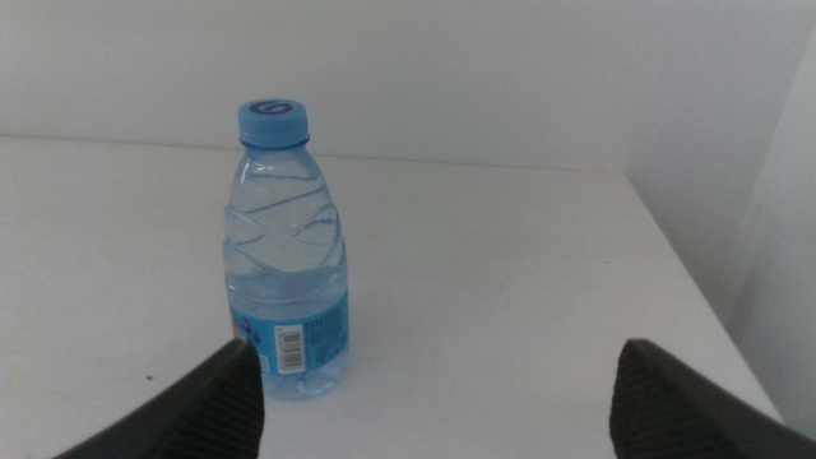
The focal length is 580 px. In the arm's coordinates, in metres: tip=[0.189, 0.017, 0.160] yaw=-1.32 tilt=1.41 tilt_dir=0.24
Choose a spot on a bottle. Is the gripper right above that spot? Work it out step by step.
Bottle: at (284, 246)
Going straight down, the gripper lands: below the image
Error right in the image ~ -0.065 m
Error up in the image ~ 0.158 m
Image right, in the arm's axes = (cos(yaw), sin(yaw)) = (cos(-1.32), sin(-1.32)) = (0.248, -0.969)
Image up, in the arm's axes = (-sin(yaw), cos(yaw)) = (0.969, 0.248)
Move = error right * image right + error up * image up = -0.065 * (0.248, -0.969) + 0.158 * (0.969, 0.248) = (0.137, 0.102) m
New position = tip + move = (0.189, 0.017) + (0.137, 0.102) = (0.326, 0.119) m
Distance to move = sqrt(0.137**2 + 0.102**2) = 0.171 m
Lined up (within 0.02 m)? 0.171 >= 0.02, so no
